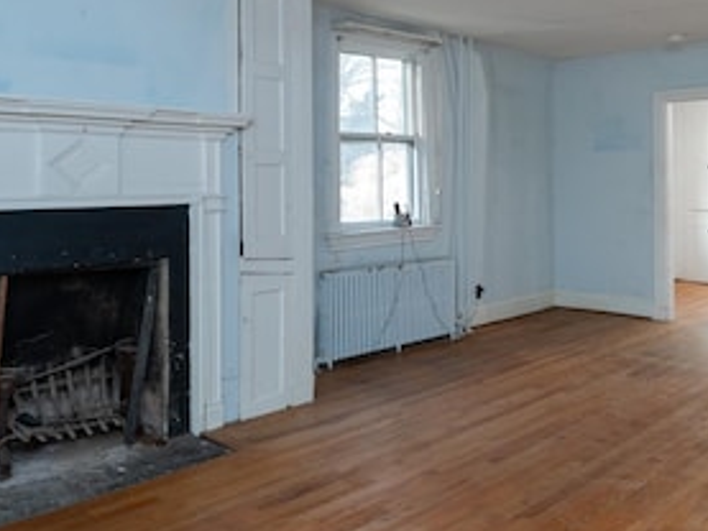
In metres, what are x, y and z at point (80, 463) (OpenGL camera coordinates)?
(-1.25, -0.88, -3.44)

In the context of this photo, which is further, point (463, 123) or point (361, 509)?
point (463, 123)

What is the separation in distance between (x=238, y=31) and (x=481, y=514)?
2591 millimetres

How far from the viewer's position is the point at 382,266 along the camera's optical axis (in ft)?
18.0

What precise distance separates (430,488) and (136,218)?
1816 mm

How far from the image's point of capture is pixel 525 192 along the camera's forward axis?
6.87 meters

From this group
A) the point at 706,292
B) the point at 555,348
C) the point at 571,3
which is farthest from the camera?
the point at 706,292

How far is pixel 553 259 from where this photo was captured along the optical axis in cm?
731

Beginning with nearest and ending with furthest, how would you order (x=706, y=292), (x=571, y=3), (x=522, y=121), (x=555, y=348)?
(x=571, y=3), (x=555, y=348), (x=522, y=121), (x=706, y=292)

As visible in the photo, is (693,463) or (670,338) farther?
(670,338)

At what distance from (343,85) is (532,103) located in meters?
2.45

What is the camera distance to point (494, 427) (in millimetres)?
3909

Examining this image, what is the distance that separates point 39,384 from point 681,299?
21.8 feet

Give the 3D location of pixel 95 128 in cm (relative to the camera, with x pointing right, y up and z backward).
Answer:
(-117, 63, -321)

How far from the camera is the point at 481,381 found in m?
4.76

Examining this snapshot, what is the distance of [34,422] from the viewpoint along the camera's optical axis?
3.61 meters

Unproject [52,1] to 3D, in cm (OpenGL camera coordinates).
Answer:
(-133, 117, -302)

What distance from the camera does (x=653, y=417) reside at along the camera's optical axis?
403 cm

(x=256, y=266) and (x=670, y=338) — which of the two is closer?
(x=256, y=266)

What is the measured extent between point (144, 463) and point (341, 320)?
2033 millimetres

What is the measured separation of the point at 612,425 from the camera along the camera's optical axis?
3925 millimetres

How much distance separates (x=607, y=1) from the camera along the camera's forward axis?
4.67 meters

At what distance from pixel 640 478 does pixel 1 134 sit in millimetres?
3113
